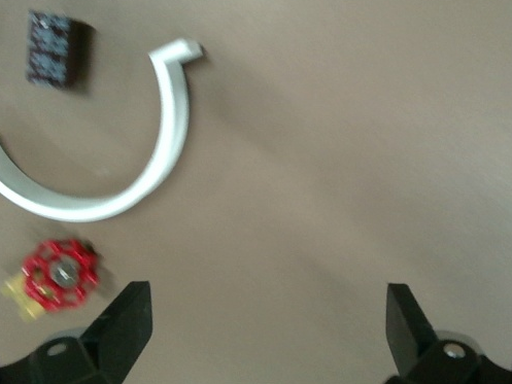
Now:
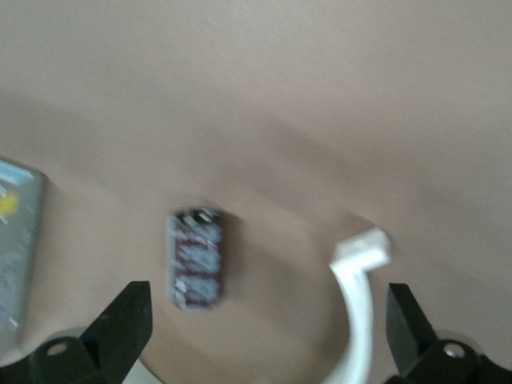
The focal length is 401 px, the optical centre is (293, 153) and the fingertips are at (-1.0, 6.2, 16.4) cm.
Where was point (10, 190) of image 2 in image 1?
out of view
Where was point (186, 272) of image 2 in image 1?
[38, 50]
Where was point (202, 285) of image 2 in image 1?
[51, 64]
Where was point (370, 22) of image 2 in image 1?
out of view
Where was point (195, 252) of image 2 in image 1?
[45, 34]
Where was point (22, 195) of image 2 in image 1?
out of view
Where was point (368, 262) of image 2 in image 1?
[175, 52]
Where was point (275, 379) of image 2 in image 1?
[113, 169]
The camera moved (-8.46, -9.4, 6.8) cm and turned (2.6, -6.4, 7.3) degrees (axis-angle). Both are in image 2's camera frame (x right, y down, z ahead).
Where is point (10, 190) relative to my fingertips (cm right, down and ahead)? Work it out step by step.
In image 1: out of view, so can't triangulate
Depth by eye ≈ 21.6 cm
Right of the camera ≈ -15.5 cm
Down from the camera ≈ 2.0 cm
Offset = (right, down, depth) − fingertips = (-15.5, 2.0, 21.6) − (-1.0, 6.2, 16.4) = (-14.5, -4.2, 5.2) cm
Between the fingers? no
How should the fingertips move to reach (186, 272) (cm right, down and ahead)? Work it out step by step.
In image 1: (38, 50)
Lens distortion: small
With the camera's turn undone = (38, 50) rotated by (-2.6, 6.4, -7.3) degrees = (90, 103)
Disparity in y = 103 − 272 = -169 px
Pixels from centre = 103 − 153 = -50 px
Depth = (focal length × move down − pixels from centre × move ahead) / disparity = (401 × (-9.4) − (-50) × 6.8) / (-169) = (-3769.4 − (-340)) / (-169) = -3429.4 / (-169) = 20.3 cm
Right of the camera = (x − centre x) × depth / focal length = (186 − 293) × 20.3 / 401 = -5.4 cm
Down from the camera = (y − centre y) × depth / focal length = (272 − 153) × 20.3 / 401 = 6.0 cm
Offset = (right, down, depth) − fingertips = (-5.4, 6.0, 20.3) − (-1.0, 6.2, 16.4) = (-4.4, -0.2, 3.9) cm
Between the fingers? no
